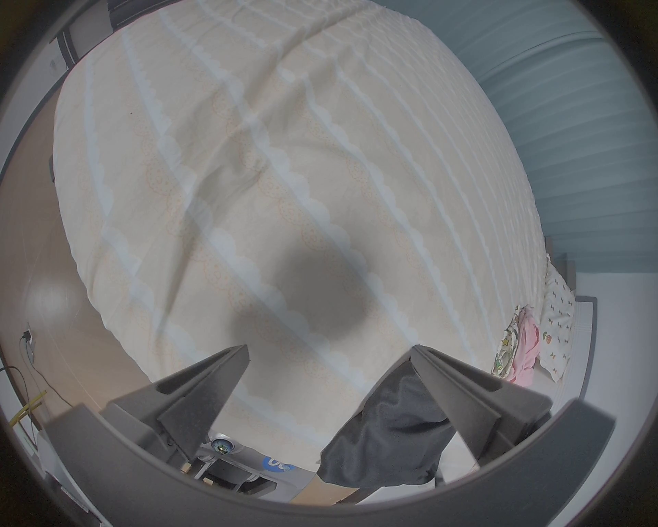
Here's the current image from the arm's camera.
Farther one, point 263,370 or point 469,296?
point 469,296
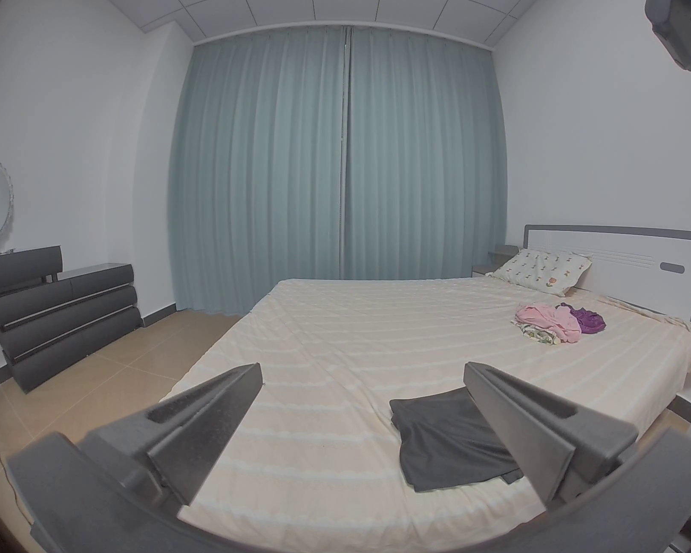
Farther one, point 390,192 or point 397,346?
point 390,192
